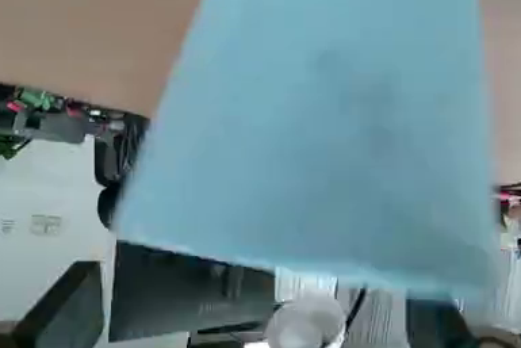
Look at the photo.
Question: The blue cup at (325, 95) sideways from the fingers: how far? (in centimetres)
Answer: right by 1.5 centimetres

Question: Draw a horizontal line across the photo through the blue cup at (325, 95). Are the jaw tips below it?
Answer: yes

